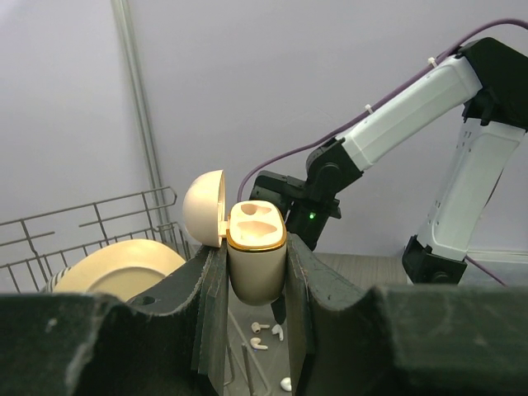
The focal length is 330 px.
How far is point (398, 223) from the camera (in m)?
0.810
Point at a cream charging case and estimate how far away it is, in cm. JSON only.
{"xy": [253, 228], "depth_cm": 12.1}
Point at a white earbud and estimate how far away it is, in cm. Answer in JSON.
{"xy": [262, 348], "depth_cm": 52.5}
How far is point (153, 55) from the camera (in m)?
0.899
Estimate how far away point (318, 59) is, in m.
0.758
